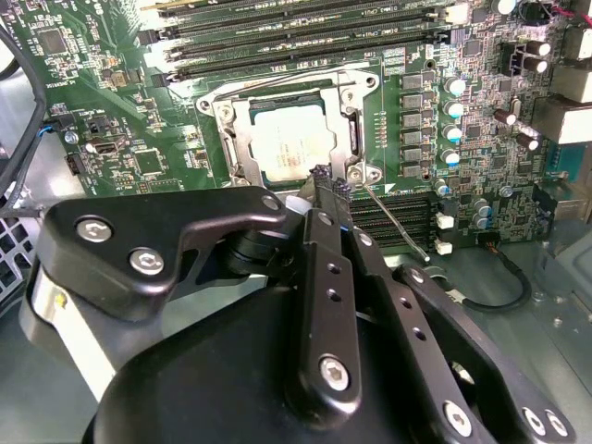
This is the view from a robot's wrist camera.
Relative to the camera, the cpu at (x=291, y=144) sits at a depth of 21.1 centimeters.
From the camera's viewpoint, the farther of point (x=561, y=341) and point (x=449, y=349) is point (x=561, y=341).
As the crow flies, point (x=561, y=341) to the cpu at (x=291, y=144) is 17.2 centimeters.
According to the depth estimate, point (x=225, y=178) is 23.3 centimeters from the camera.
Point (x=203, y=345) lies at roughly 6.5 centimeters from the camera.
